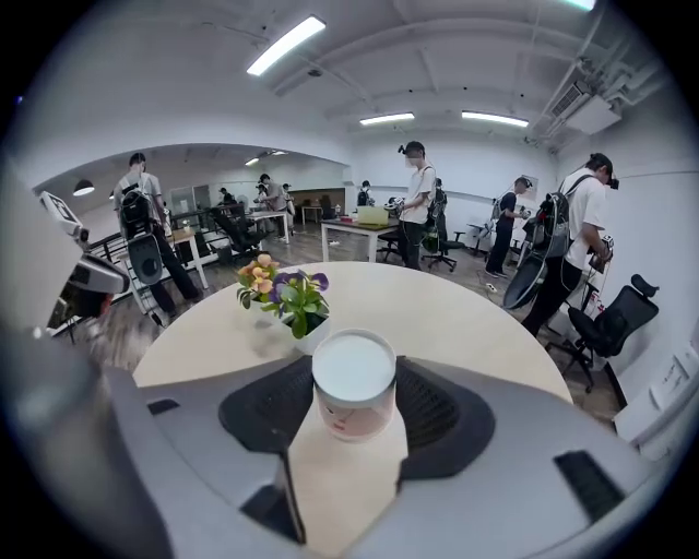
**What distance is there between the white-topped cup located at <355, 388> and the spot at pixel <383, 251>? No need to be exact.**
3.3 meters or so.

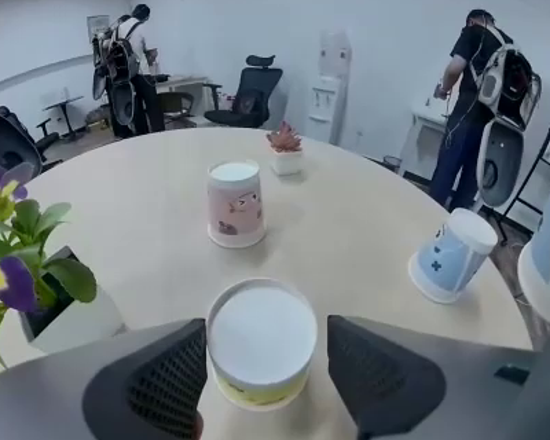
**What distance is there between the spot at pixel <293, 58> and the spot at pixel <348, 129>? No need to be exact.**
1.0 meters or so.

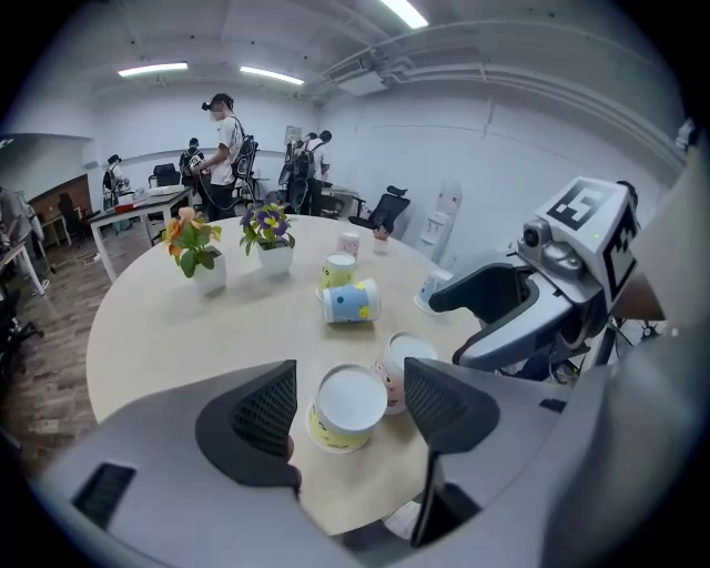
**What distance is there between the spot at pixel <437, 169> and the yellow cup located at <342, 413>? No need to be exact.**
2.9 meters or so.

